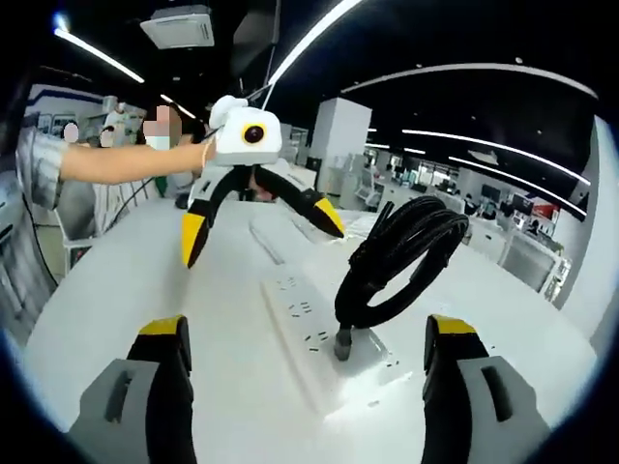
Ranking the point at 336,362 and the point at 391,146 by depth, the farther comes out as the point at 391,146.
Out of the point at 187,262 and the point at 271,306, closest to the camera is the point at 187,262.
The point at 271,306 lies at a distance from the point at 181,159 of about 263 mm.
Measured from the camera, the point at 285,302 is 252 mm away.
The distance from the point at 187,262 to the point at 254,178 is 137 mm.
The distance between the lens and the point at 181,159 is 268 mm.
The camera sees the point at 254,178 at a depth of 246 mm.
